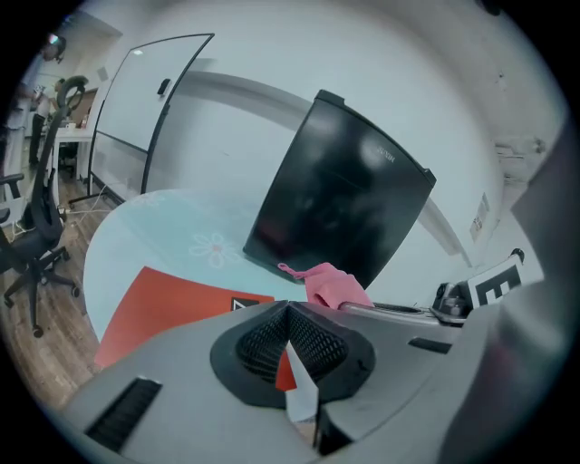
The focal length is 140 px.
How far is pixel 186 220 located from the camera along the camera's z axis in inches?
14.98

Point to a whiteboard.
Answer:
(149,101)

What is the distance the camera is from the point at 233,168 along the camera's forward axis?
0.86 m

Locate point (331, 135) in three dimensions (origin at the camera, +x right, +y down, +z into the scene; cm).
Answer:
(9.1, -20.9, 25.3)

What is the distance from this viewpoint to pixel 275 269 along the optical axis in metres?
0.40

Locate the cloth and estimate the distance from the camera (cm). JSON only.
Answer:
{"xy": [334, 285], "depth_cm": 14.5}

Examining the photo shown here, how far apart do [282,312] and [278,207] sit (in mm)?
251

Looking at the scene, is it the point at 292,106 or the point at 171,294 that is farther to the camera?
the point at 292,106

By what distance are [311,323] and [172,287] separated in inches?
8.39

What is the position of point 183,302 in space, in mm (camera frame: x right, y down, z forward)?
(-153, 103, 156)

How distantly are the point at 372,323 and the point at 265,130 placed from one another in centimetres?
104.0

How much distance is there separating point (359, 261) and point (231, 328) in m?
0.36

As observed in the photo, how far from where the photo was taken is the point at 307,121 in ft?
0.82

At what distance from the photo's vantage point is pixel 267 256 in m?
0.35

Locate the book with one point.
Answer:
[164, 304]

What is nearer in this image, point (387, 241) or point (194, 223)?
point (387, 241)

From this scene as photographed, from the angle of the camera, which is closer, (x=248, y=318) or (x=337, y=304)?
(x=248, y=318)

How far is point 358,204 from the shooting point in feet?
0.97

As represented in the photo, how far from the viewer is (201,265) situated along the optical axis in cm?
27.6

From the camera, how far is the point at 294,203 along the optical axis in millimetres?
308
